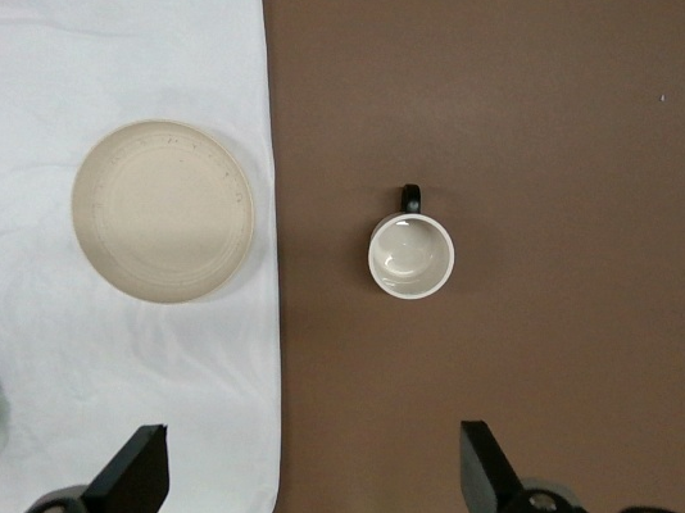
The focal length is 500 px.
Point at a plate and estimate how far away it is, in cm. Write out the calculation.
Position in the image: (162, 200)
Opposite edges: (162, 121), (162, 302)
Apparent size = 302 - 121 = 181 px
Physical size: about 22.4 cm
Distance from the camera = focal length * physical size / apparent size = 500 * 22.4 / 181 = 61.9 cm
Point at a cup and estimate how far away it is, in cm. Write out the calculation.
Position in the image: (411, 245)
Opposite edges: (386, 217), (434, 292)
Apparent size = sqrt((434 - 386)^2 + (292 - 217)^2) = 89 px
Physical size: about 10.5 cm
Distance from the camera = focal length * physical size / apparent size = 500 * 10.5 / 89 = 59.0 cm
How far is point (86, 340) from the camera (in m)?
0.655
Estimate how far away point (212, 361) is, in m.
0.657
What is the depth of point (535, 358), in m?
0.656
